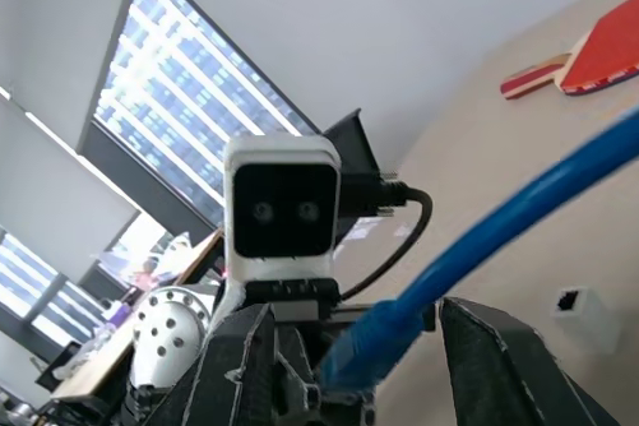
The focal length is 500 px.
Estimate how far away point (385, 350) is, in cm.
10.9
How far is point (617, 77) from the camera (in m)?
0.425
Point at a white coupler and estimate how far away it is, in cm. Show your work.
Pixel: (583, 316)
Edges: (560, 293), (615, 348)
Apparent span = √((615 − 560)² + (348 − 293)²) = 78 px
Actual span ≈ 3.8 cm
Distance = focal length × actual span / apparent span = 500 × 3.8 / 78 = 24.4 cm
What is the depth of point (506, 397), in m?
0.069
